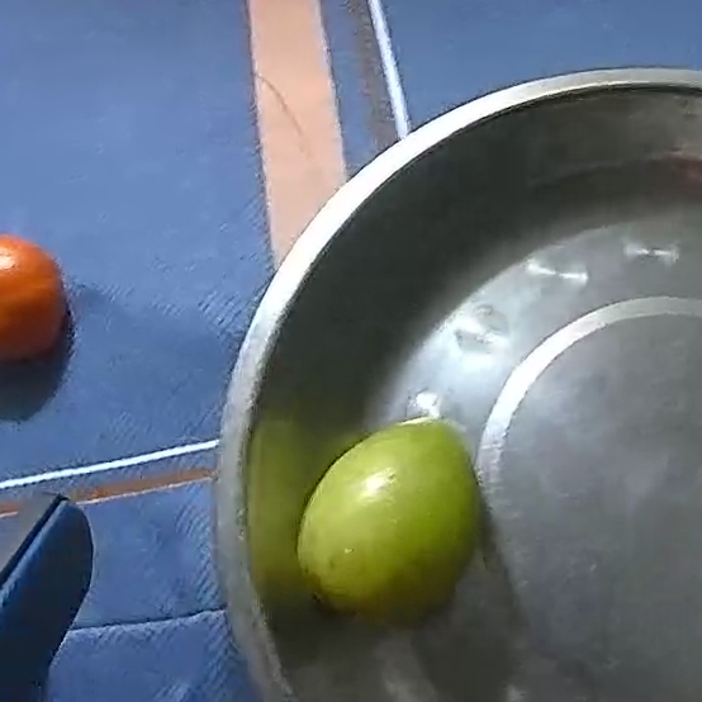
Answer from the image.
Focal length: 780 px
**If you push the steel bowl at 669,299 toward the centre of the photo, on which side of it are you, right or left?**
Right.

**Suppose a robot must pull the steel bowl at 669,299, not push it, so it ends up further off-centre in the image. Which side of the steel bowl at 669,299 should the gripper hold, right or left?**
Right.

